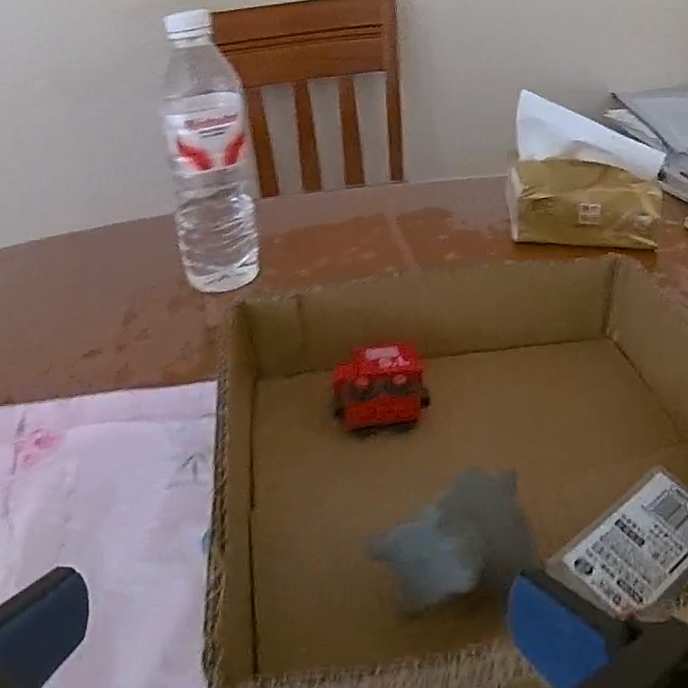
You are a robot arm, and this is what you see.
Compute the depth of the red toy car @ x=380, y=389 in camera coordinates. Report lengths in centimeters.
It's roughly 35.9cm from the lens.
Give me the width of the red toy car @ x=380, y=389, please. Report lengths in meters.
About 0.049m across.
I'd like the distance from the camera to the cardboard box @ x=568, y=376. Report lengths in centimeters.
About 39.6cm.
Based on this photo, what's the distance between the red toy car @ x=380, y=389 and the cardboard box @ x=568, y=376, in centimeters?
I get 12.8cm.
